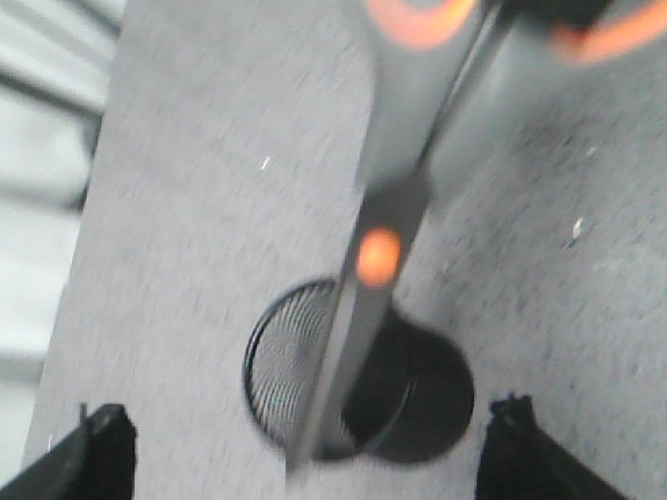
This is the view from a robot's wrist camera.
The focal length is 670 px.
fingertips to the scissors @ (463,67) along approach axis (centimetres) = 5
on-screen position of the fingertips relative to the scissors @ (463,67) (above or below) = below
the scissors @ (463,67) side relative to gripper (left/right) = right
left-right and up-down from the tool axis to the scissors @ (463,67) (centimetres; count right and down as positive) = 3, -6
